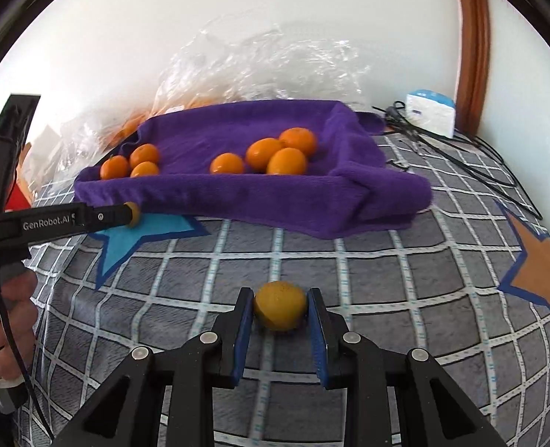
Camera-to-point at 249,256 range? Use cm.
~15.3 cm
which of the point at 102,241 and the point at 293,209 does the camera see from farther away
The point at 102,241
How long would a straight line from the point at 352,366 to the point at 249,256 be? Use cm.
~10.3 cm
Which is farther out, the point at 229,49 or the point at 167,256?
The point at 229,49
